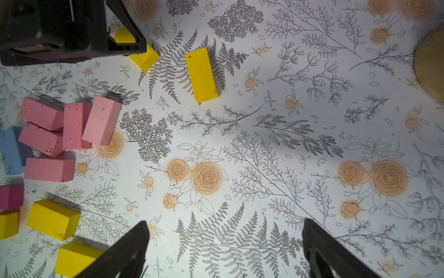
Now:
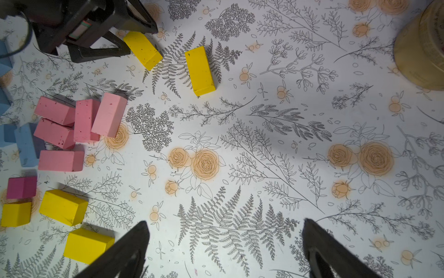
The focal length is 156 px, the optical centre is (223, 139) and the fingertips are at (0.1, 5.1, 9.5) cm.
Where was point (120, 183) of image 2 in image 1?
[114, 195]
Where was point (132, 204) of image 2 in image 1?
[128, 218]
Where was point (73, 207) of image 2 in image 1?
[64, 221]
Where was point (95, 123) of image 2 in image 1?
[86, 130]
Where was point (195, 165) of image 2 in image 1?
[195, 178]
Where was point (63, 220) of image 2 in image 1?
[53, 234]
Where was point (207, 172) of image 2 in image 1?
[208, 186]
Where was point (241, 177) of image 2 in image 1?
[245, 193]
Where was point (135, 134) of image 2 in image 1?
[130, 143]
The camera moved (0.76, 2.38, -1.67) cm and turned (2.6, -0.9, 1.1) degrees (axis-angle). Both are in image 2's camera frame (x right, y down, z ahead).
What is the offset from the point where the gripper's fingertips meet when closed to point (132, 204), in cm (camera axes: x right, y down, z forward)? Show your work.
In image 1: (128, 218)
Lens distortion: small
With the camera's turn undone = (128, 218) rotated by (-2.6, 0.9, -1.1) degrees = (131, 228)
Disparity in y = 228 - 204 = 24 px
Pixels from centre = 228 - 139 = 89 px
Depth = (focal length · move down - pixels from centre · move ahead) / disparity = (156 · 2.38 - 89 · (-1.67)) / 24 = (371.28 - (-148.63)) / 24 = 519.91 / 24 = 21.7 cm
Right of the camera ≈ -12.8 cm
Down from the camera ≈ 8.4 cm
From the fingertips = (right, down, depth) - fingertips = (-12.8, 8.4, 21.7) - (0.1, 5.1, 9.5) = (-12.9, 3.3, 12.2) cm
Between the fingers? no
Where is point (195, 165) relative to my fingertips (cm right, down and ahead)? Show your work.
In image 1: (195, 178)
Lens distortion: small
With the camera's turn undone = (195, 178) rotated by (-2.6, 0.9, -1.1) degrees = (198, 186)
Disparity in y = 186 - 165 = 21 px
Pixels from centre = 186 - 139 = 47 px
Depth = (focal length · move down - pixels from centre · move ahead) / disparity = (156 · 2.38 - 47 · (-1.67)) / 21 = (371.28 - (-78.49)) / 21 = 449.77 / 21 = 21.4 cm
Right of the camera ≈ -4.0 cm
Down from the camera ≈ 3.2 cm
From the fingertips = (right, down, depth) - fingertips = (-4.0, 3.2, 21.4) - (0.1, 5.1, 9.5) = (-4.1, -1.9, 11.9) cm
Between the fingers? no
